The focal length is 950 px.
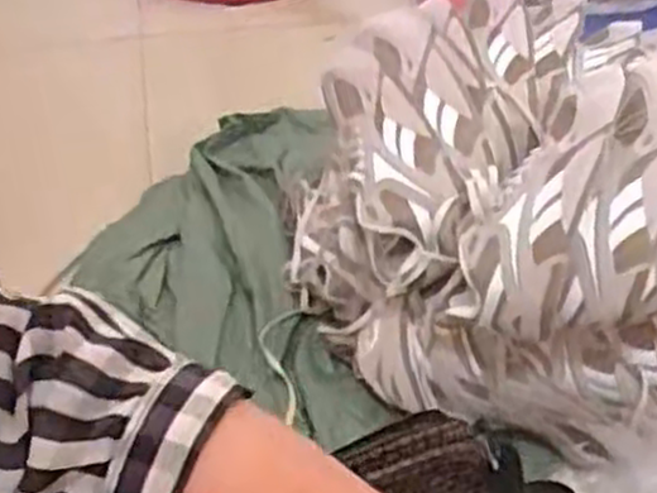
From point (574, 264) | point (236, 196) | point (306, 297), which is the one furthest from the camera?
point (236, 196)

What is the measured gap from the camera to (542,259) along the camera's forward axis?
2.495 ft

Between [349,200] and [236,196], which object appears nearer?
[349,200]

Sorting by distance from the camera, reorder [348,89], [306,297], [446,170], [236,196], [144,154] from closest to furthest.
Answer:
[446,170]
[348,89]
[306,297]
[236,196]
[144,154]

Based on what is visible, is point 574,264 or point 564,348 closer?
point 574,264

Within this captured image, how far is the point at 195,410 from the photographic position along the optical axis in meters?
0.294

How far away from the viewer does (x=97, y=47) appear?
60.68 inches

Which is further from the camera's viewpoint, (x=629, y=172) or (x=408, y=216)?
(x=408, y=216)

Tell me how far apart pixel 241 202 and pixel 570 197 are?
0.548 metres

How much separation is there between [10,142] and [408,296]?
0.908 m

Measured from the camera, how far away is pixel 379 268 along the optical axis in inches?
38.21

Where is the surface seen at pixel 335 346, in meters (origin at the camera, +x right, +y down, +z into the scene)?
(0.008, 0.106, 1.006)

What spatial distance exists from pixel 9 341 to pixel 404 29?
728 millimetres

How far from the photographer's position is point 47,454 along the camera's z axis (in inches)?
11.08

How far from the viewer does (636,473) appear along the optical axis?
0.938 meters

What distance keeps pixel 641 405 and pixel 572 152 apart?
273 millimetres

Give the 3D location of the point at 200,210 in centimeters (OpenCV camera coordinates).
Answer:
(-16.3, -4.6, 121.6)

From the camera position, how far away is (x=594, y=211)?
0.750 m

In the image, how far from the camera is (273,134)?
1349 millimetres

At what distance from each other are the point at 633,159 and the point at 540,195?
7.8 cm

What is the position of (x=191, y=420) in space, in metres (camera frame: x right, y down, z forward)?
(-0.042, 0.053, 0.292)

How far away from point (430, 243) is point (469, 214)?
45 mm

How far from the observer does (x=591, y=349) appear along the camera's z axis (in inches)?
34.39
